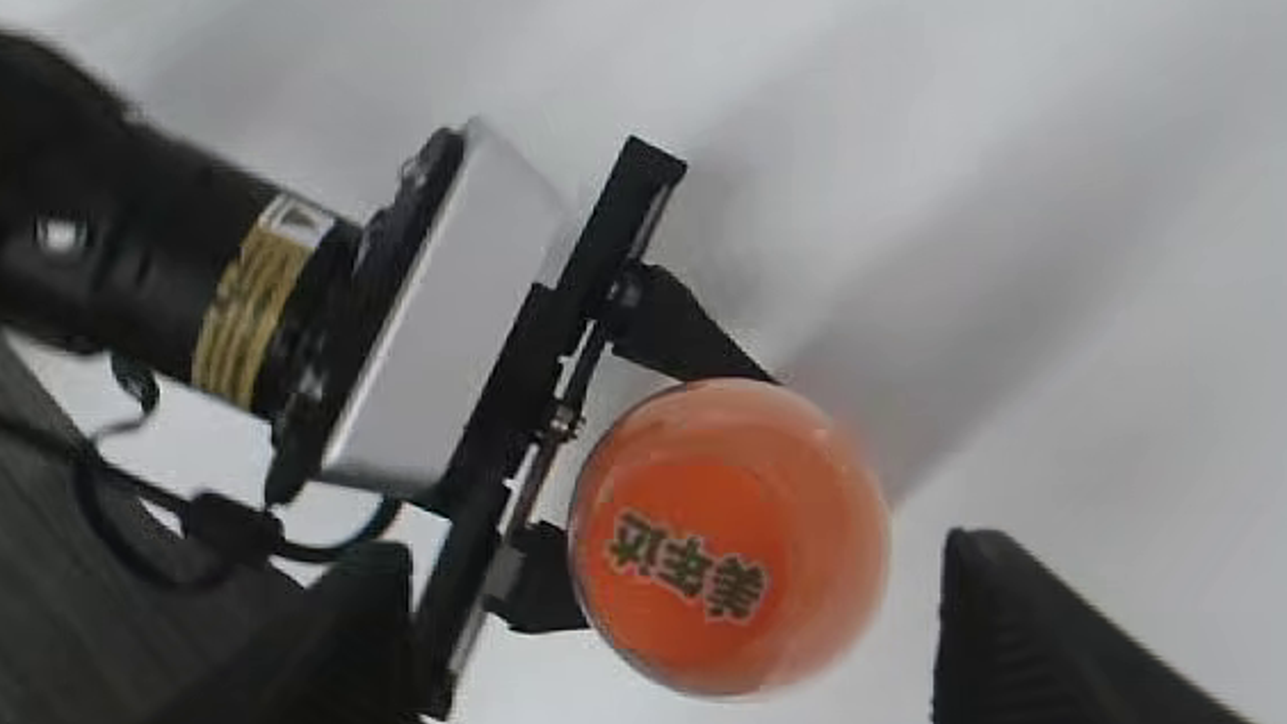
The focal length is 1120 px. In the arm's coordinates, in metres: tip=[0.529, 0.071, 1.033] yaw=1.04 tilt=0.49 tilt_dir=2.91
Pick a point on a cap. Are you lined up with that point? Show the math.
Cap: pixel (731, 540)
Where the gripper would land: (710, 586)
Error right in the image ≈ 0.003 m
Error up in the image ≈ 0.006 m
Image right, in the arm's axes = (cos(yaw), sin(yaw)) = (cos(1.04), sin(1.04)) = (0.506, 0.862)
Image up, in the arm's axes = (-sin(yaw), cos(yaw)) = (-0.862, 0.506)
Move = error right * image right + error up * image up = 0.003 * (0.506, 0.862) + 0.006 * (-0.862, 0.506) = (-0.004, 0.006) m
New position = tip + move = (0.529, 0.071) + (-0.004, 0.006) = (0.525, 0.077) m
Distance to move = sqrt((-0.004)^2 + 0.006^2) = 0.007 m
Lined up (within 0.02 m)? 0.007 < 0.02, so yes
